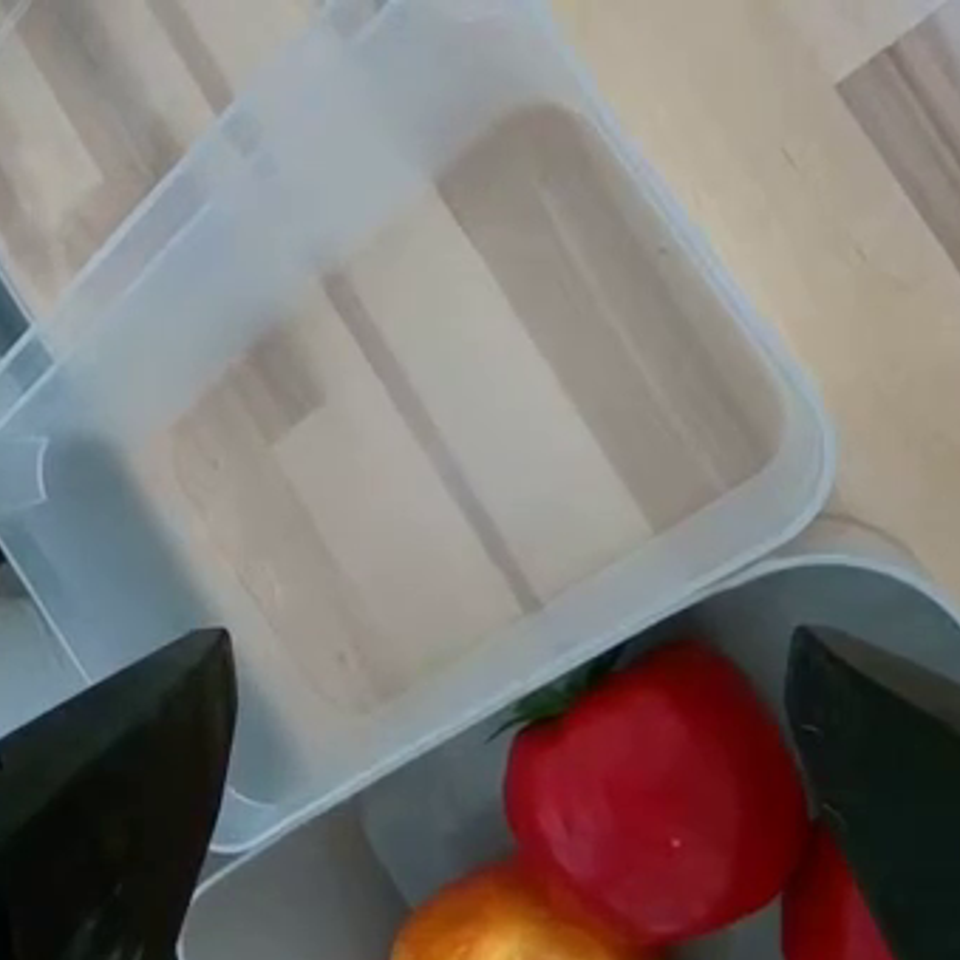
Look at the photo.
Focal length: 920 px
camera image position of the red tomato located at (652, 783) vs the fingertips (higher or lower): lower
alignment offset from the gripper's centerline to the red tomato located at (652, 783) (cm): right: 3.7; down: 6.7
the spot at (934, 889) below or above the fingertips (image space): below
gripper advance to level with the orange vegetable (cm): 7.6
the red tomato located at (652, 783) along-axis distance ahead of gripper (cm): 6.9
